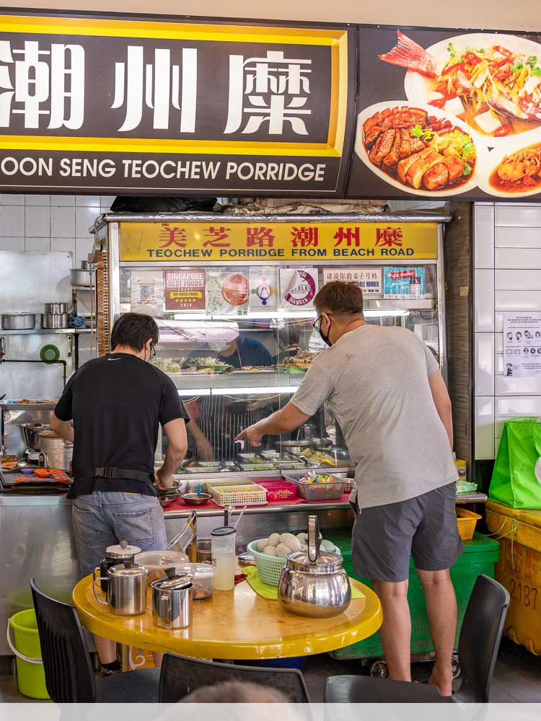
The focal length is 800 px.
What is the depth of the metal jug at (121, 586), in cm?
273.6
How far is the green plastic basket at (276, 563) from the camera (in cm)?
305.9
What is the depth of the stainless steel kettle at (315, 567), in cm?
274.4
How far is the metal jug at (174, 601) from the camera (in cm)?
262.7
